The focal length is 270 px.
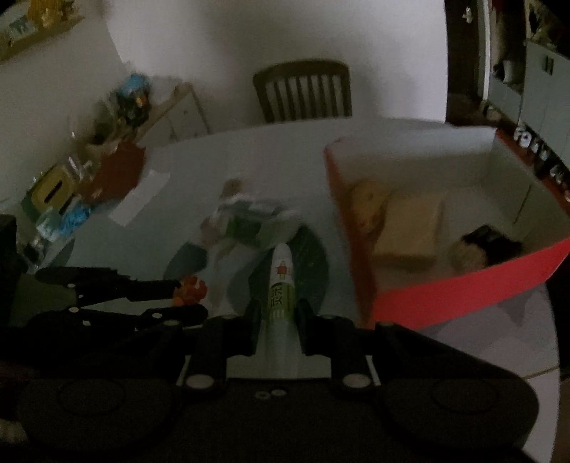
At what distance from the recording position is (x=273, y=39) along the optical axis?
0.935m

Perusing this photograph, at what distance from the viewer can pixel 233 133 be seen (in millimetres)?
641

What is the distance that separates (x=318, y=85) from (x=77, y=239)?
1.132 m

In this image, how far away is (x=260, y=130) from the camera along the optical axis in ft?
2.028

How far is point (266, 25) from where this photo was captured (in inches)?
34.67

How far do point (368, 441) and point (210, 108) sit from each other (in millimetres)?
1477

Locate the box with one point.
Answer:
[360,278]

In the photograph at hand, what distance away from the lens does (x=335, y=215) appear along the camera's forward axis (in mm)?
371

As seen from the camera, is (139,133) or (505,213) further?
(139,133)

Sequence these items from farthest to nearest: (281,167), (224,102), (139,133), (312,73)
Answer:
1. (224,102)
2. (312,73)
3. (139,133)
4. (281,167)

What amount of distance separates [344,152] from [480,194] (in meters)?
0.248

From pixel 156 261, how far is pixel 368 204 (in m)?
0.337

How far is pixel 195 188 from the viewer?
51.5 cm

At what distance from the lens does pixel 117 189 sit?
580mm

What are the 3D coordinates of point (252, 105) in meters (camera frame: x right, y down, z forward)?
(-0.142, -0.705, 1.221)

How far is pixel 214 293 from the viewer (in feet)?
1.113

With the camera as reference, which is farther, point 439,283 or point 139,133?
point 139,133

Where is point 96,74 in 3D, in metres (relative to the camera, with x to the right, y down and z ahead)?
(-0.874, -0.806, 0.837)

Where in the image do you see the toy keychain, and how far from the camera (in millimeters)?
(191, 290), 227 millimeters

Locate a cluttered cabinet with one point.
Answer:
[174, 120]
